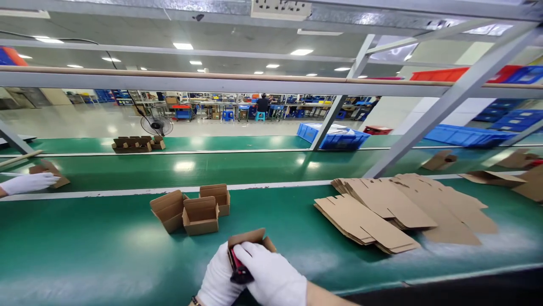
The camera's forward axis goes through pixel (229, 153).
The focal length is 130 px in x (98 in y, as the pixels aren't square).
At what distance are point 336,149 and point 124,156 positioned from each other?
1668 millimetres

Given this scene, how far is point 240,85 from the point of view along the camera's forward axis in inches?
14.87

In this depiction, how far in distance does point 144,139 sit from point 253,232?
1.015 meters

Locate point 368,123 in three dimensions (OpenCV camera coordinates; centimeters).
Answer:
(328.3, -95.4, 318.1)

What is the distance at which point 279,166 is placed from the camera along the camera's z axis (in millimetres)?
1123

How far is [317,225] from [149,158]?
1066 mm

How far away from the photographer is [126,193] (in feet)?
1.940

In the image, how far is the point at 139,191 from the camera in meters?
0.603

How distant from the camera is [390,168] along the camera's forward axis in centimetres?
69.9

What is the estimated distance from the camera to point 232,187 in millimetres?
627

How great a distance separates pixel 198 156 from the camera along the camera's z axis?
3.450ft

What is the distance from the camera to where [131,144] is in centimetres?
95.7

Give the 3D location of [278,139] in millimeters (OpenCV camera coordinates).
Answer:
(1874, -719, 5117)

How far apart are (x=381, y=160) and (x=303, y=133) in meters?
0.767

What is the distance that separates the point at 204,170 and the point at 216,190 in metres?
0.696

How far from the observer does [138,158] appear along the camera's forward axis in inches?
38.15

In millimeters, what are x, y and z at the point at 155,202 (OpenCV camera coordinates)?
(-219, 192, 396)
